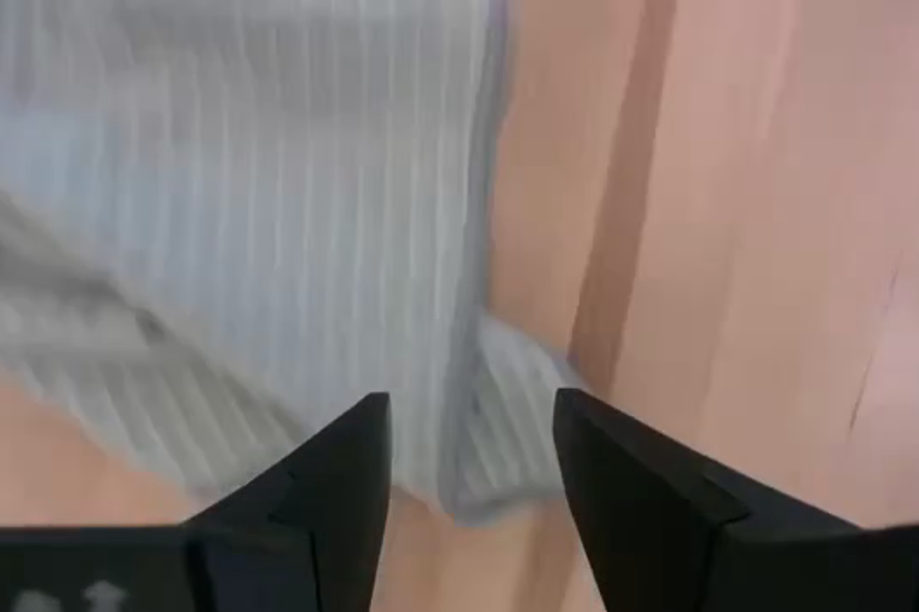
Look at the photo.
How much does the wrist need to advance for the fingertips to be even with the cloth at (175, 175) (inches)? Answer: 2.7
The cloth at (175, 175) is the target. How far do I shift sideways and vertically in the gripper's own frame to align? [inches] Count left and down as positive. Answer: (3.1, -1.5)
